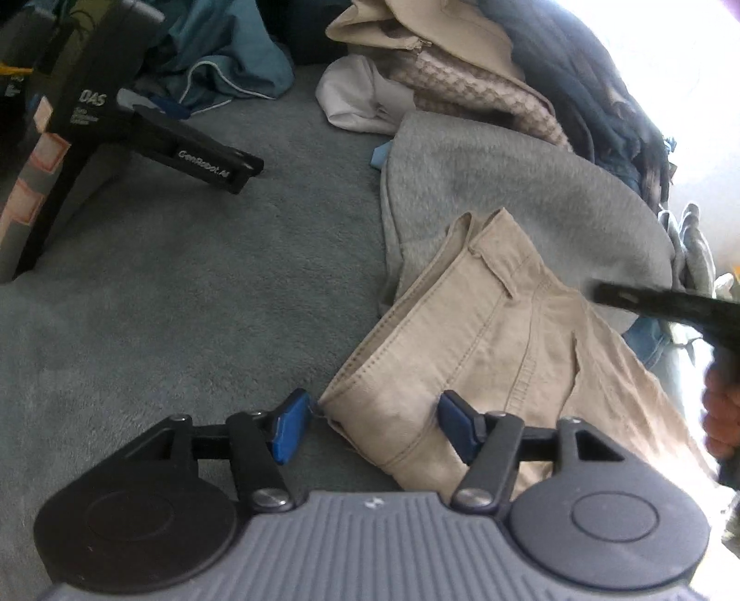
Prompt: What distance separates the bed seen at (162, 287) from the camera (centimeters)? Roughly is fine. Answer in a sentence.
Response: The camera is separated from the bed seen at (162, 287) by 16 cm.

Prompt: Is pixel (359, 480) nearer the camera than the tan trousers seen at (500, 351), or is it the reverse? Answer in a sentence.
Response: Comparing pixel (359, 480) with the tan trousers seen at (500, 351), the nearer to the camera is pixel (359, 480).

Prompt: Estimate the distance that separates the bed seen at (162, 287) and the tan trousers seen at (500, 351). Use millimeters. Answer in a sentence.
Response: The estimated distance from the tan trousers seen at (500, 351) to the bed seen at (162, 287) is 191 mm.

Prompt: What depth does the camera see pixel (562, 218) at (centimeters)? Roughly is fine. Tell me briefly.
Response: Along the camera's viewing axis, pixel (562, 218) is 29 cm out.

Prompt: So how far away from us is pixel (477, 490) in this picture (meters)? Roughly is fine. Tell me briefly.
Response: The camera is separated from pixel (477, 490) by 0.06 m.

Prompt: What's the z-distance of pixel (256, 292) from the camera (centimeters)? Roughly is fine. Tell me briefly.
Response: In camera coordinates, pixel (256, 292) has a depth of 18 cm.

